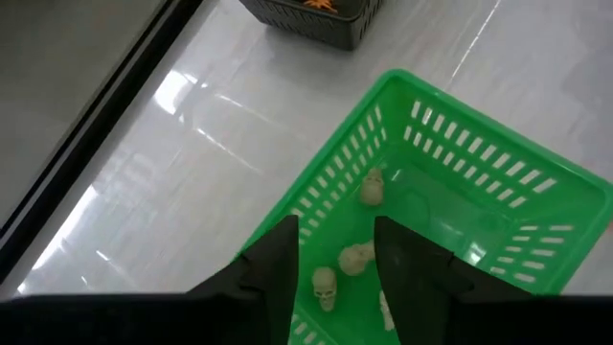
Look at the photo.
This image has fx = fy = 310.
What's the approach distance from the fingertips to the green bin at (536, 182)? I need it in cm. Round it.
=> about 4 cm
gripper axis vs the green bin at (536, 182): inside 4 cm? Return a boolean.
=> false
